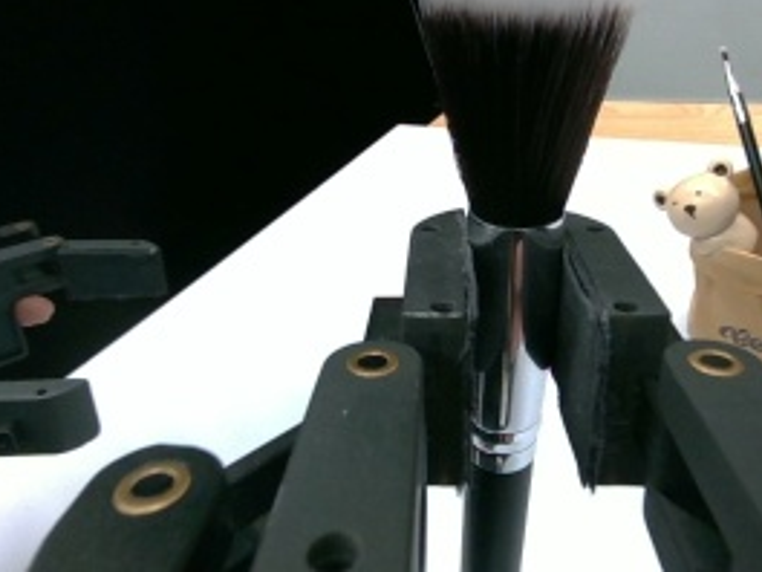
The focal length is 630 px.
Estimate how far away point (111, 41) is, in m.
1.138
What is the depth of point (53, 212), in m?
1.097
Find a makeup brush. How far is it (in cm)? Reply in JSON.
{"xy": [520, 30], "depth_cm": 7.3}
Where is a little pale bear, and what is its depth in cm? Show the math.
Location: (699, 203)
Opposite edges: (690, 177), (726, 246)
Apparent size = √((726 - 690)² + (246 - 177)²) = 78 px
True size ≈ 3.0 cm
Depth = focal length × true size / apparent size = 630 × 3.0 / 78 = 24.2 cm
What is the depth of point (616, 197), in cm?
43.6
